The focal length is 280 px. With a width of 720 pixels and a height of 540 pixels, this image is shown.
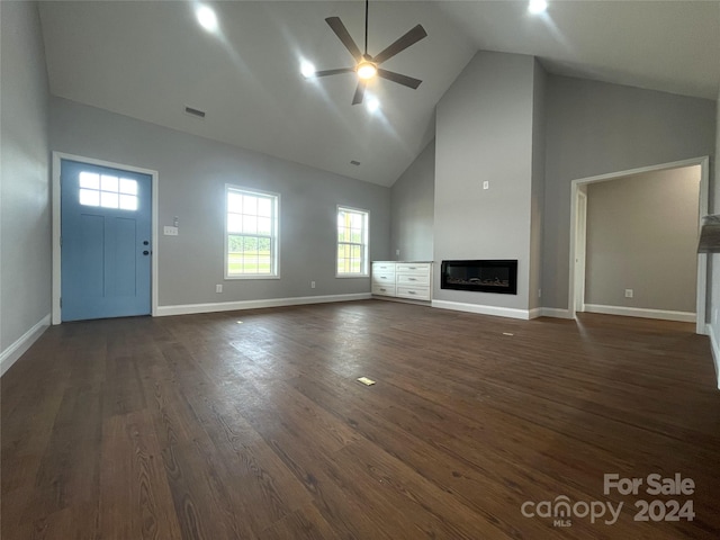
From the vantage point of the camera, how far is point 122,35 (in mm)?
3143

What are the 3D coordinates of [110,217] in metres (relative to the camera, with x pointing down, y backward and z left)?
(-0.72, -3.81, 3.41)

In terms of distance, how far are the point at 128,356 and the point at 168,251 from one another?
7.54 feet

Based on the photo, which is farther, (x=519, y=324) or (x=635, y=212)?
(x=635, y=212)

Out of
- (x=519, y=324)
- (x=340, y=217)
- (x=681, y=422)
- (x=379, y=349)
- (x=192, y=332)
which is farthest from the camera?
(x=340, y=217)

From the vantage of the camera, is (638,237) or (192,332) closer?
(192,332)

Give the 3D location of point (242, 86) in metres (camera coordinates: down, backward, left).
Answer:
(-2.65, -4.00, 1.69)

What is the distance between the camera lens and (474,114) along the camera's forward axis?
15.4 feet

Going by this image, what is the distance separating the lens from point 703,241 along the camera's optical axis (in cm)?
116

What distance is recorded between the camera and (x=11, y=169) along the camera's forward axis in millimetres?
2105

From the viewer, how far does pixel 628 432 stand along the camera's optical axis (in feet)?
4.27

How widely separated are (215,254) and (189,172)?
1323 mm

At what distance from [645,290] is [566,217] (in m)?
1.72

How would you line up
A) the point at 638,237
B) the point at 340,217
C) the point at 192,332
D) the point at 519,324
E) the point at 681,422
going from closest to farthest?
1. the point at 681,422
2. the point at 192,332
3. the point at 519,324
4. the point at 638,237
5. the point at 340,217

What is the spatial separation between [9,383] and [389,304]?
4986 millimetres

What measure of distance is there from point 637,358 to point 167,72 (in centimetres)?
599

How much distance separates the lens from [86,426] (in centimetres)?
131

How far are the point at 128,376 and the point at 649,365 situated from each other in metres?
3.91

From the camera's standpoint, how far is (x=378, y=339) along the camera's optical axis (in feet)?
9.70

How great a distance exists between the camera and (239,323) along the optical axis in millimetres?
3695

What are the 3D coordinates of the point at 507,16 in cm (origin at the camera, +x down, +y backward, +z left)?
(-319, -350, -186)

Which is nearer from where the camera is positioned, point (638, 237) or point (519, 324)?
point (519, 324)

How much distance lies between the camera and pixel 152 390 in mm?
1690
